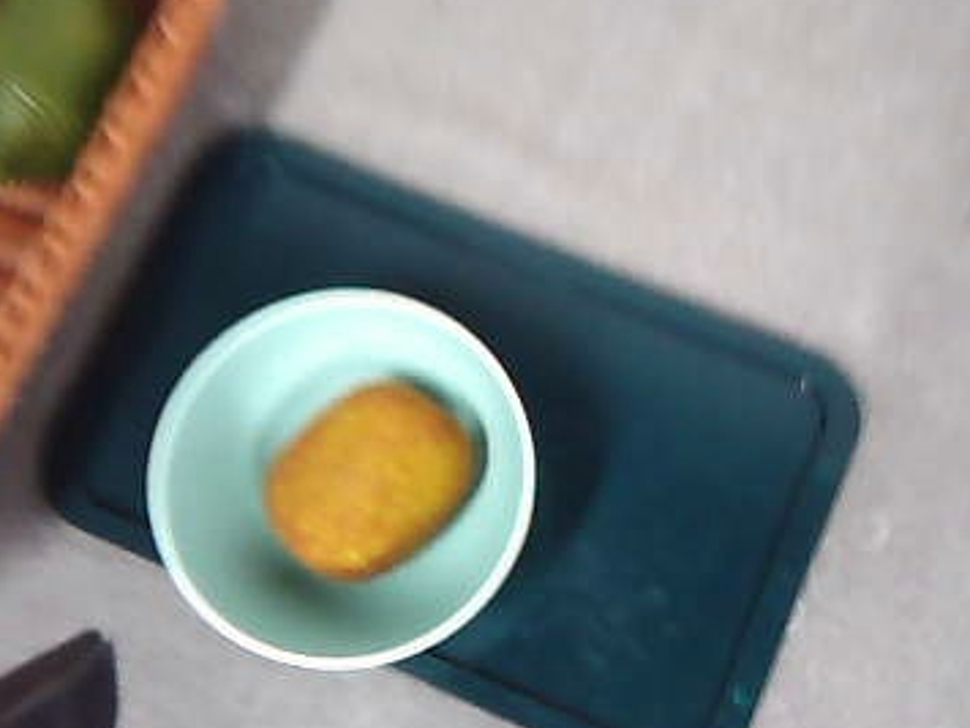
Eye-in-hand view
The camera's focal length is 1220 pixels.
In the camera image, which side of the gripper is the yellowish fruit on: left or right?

left

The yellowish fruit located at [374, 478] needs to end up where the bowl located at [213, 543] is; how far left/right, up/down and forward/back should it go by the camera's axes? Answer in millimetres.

left: 52, down: 21 and back: 1

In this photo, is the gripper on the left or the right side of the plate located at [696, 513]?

left

